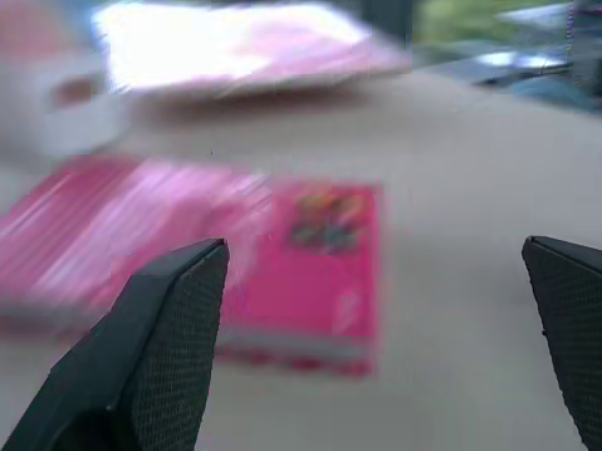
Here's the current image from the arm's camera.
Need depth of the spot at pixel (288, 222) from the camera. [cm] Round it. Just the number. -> 26
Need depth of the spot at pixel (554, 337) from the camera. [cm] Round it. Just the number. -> 9
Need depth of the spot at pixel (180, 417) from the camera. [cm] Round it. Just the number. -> 7
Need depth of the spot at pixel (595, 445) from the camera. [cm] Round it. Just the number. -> 7
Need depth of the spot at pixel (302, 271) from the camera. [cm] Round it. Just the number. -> 24
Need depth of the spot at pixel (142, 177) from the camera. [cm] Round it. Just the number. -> 31
